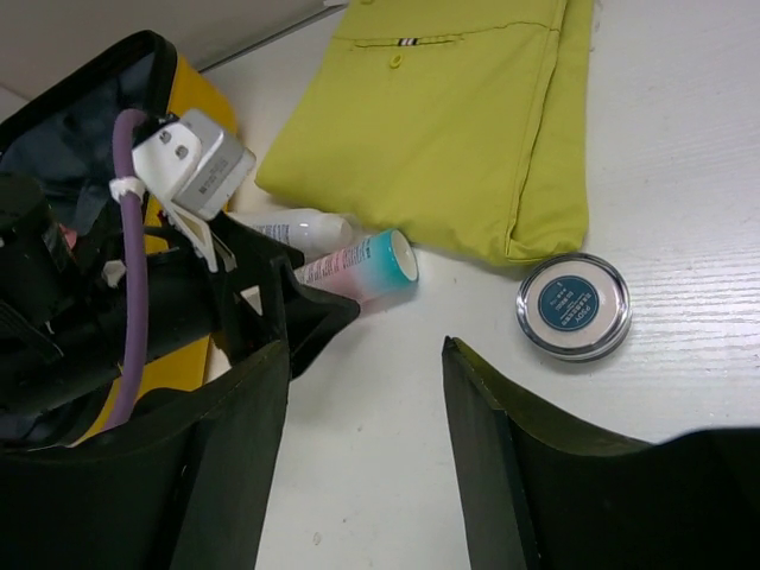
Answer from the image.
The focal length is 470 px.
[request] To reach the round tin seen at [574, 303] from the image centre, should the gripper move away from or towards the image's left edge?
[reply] away from
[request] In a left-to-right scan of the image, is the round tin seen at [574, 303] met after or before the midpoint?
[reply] after
